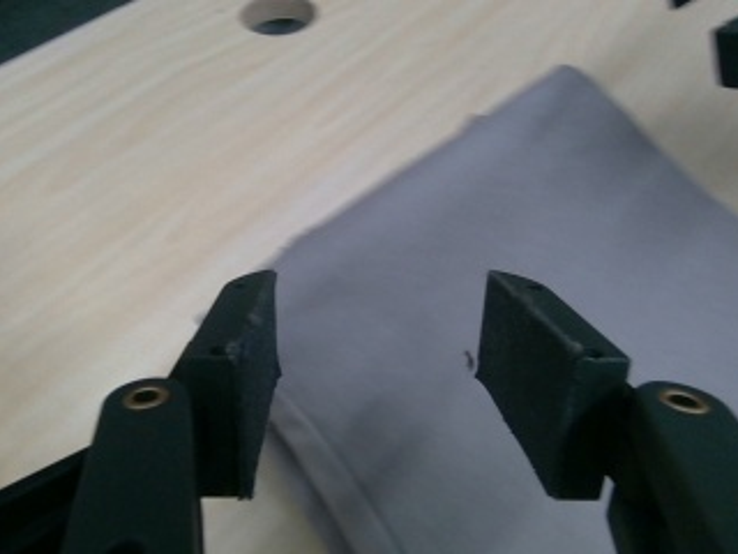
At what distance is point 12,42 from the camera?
142.4cm

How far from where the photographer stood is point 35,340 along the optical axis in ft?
0.63

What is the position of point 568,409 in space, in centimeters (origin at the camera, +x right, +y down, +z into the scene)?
(2.9, 2.0, 7.6)

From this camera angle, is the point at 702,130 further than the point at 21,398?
Yes

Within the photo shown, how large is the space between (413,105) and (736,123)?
0.561 ft

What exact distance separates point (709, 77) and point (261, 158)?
25.9 centimetres

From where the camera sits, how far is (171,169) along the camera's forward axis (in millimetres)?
245

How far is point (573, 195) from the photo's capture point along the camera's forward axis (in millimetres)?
247

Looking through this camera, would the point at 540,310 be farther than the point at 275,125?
No

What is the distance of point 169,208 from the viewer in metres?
0.23

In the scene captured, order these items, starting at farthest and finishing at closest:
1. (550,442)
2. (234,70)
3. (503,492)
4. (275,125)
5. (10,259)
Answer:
(234,70) > (275,125) > (10,259) > (503,492) > (550,442)

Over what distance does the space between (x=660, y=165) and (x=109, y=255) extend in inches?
10.61

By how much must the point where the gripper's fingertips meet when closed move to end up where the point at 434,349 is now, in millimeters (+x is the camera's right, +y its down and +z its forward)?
(23, 21, 85)

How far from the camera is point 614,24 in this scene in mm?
324

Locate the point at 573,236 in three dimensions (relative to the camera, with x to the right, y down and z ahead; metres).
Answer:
(0.092, -0.018, 0.233)

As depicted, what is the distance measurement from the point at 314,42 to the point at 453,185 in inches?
5.44

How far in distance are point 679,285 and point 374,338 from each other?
13.3cm

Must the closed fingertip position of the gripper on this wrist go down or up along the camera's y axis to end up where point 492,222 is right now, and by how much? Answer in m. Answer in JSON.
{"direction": "up", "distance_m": 0.033}

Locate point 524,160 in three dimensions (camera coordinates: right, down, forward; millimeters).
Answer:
(77, -58, 255)

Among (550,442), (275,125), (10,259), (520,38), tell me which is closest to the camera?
(550,442)

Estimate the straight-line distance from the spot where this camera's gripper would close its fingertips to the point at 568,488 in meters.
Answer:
0.05

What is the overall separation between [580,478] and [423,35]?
11.60 inches

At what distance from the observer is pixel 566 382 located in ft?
0.25

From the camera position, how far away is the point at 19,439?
0.17 m

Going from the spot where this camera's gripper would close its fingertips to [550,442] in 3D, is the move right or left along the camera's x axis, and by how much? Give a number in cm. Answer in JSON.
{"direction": "right", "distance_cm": 2.6}

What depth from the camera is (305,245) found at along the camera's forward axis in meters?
0.22

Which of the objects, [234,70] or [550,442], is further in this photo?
[234,70]
